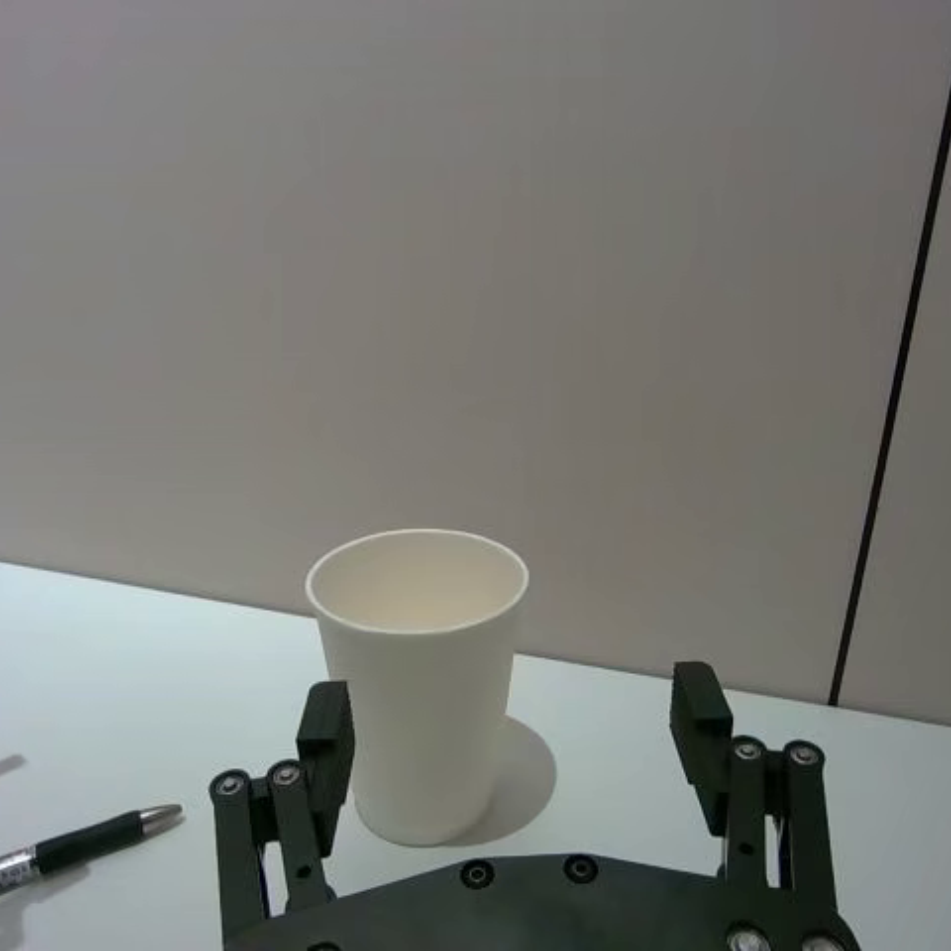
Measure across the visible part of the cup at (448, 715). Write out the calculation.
Actual size: about 13.1 cm
Edges: (405, 529), (473, 823)
Size in the image = sqrt((473 - 405)^2 + (823 - 529)^2) = 302 px
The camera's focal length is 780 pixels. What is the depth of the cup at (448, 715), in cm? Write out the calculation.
Distance from the camera = focal length * actual size / size in the image = 780 * 13.1 / 302 = 33.8 cm
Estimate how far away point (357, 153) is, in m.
0.379
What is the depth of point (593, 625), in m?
0.442
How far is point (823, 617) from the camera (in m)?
0.403
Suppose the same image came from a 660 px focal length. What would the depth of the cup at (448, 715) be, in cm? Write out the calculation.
Distance from the camera = focal length * actual size / size in the image = 660 * 13.1 / 302 = 28.6 cm
